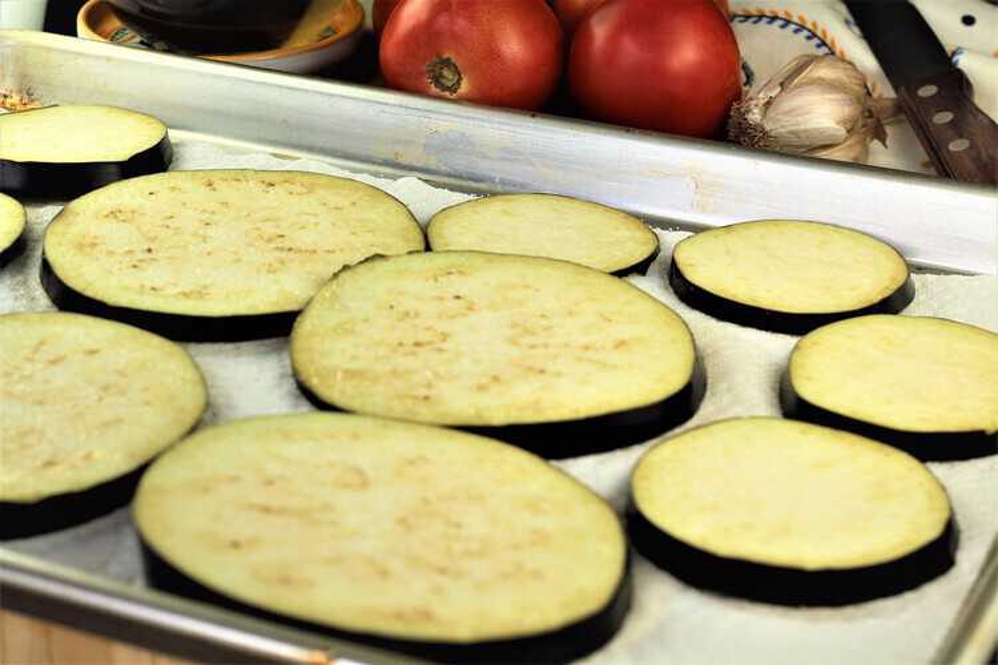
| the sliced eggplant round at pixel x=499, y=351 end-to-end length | 100 mm |
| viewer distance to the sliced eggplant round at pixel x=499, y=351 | 467 mm |
